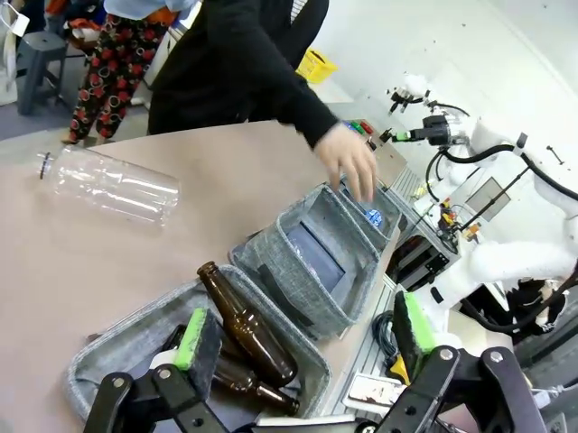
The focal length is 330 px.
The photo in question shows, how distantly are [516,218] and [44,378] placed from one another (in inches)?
135.04

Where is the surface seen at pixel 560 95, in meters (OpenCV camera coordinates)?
(2.383, -1.112, 2.005)

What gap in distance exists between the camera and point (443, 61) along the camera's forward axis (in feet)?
8.213

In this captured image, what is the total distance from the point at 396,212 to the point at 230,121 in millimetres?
601

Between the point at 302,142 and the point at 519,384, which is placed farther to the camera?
the point at 302,142

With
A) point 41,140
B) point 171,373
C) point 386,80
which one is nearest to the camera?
point 171,373

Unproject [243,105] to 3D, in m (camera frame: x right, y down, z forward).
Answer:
(-0.134, -0.343, 0.918)

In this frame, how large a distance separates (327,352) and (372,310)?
1.534ft

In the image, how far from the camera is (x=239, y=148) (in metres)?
0.828

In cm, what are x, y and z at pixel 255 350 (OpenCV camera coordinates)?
(-4.3, 16.4, 39.3)

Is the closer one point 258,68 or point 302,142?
point 258,68

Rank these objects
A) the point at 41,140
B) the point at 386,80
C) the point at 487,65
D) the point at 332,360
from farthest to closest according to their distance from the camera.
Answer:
the point at 386,80 → the point at 487,65 → the point at 41,140 → the point at 332,360

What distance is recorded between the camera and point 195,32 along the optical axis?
2.368 feet

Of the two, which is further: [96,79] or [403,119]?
[403,119]

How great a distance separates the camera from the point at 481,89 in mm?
2405

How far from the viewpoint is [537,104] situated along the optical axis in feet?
7.073

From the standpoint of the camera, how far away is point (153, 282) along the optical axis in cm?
43.7

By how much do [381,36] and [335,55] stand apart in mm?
520

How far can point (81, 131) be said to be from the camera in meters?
1.460

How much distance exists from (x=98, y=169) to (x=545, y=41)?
10.859 ft

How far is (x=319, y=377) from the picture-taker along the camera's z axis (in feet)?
1.407

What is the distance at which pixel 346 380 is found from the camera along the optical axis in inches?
28.50

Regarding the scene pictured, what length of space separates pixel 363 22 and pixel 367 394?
3.189 metres
